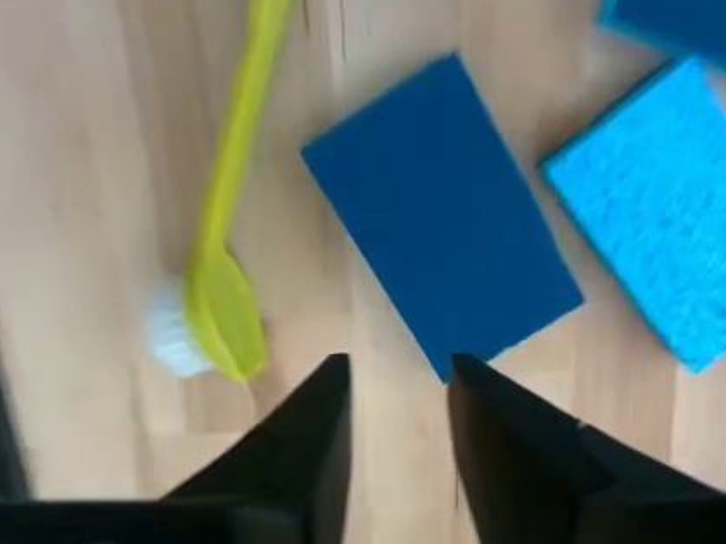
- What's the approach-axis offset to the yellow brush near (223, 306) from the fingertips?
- 84 mm
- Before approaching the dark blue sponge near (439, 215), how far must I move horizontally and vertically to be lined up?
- 18 mm right, then 9 mm up
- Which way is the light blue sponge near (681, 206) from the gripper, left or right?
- right
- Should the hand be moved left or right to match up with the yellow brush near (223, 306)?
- left
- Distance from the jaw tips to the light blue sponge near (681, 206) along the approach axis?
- 106 mm
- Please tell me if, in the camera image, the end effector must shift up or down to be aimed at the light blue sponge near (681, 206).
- up
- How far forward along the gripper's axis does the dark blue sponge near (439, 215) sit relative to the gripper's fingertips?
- 101 mm
